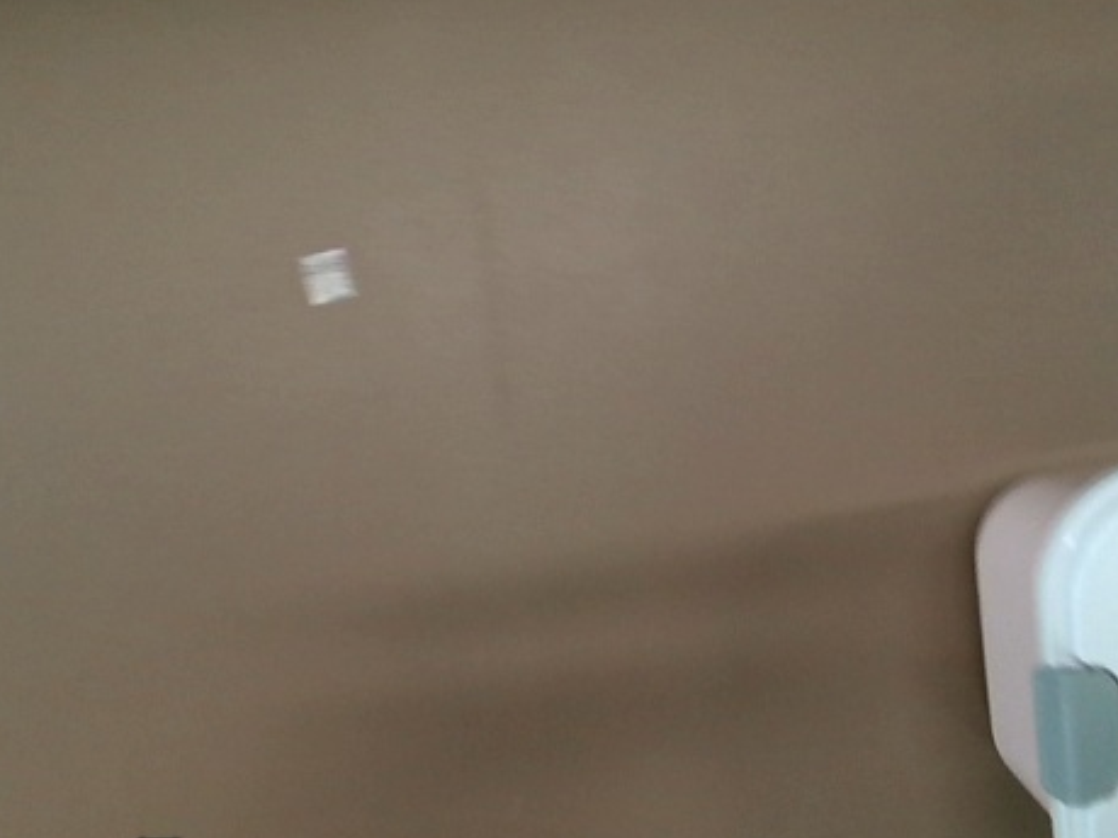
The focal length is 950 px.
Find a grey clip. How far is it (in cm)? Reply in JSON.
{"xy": [1082, 715], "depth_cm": 41.9}
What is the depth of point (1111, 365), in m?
0.521
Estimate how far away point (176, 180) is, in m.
0.520
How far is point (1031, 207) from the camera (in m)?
0.509
